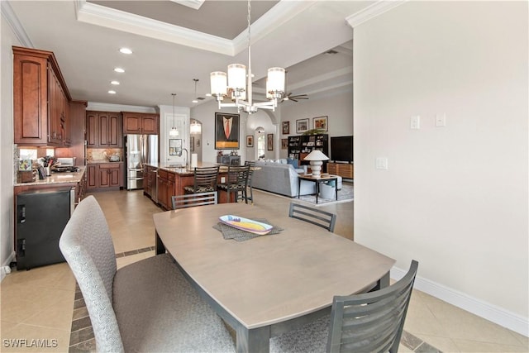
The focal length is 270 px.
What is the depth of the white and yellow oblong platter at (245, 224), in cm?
171.0
